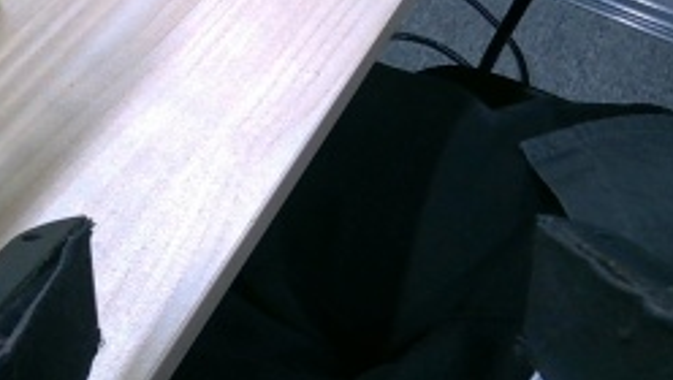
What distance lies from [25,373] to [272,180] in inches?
3.16

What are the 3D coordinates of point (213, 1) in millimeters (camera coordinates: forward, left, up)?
(167, 36, 54)

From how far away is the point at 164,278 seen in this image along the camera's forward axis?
123 mm

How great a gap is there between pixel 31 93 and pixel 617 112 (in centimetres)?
25.9

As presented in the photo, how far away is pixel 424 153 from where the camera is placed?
28.3 centimetres

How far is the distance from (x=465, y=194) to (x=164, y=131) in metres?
0.166

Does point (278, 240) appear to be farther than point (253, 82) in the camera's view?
Yes

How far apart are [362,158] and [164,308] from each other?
17.4cm

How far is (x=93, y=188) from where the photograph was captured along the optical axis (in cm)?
13.0

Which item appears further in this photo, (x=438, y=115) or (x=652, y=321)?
(x=438, y=115)

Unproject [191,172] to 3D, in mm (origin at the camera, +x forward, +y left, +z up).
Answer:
(138, 35, 4)

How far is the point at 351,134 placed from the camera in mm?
288

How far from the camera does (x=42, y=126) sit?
13.6cm

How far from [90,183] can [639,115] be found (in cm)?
24.8

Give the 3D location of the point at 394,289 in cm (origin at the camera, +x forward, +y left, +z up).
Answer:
(26.6, -2.5, -4.4)

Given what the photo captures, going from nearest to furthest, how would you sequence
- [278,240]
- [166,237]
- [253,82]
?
[166,237], [253,82], [278,240]

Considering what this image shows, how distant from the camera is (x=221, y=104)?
14.9cm

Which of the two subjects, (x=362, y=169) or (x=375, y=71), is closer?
(x=362, y=169)

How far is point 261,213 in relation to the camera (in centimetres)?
13.7

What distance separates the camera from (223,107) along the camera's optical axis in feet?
0.489

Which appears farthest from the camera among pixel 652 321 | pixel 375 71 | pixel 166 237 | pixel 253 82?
pixel 375 71

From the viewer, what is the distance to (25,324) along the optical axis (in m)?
0.067

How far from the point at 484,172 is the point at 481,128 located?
2.3cm
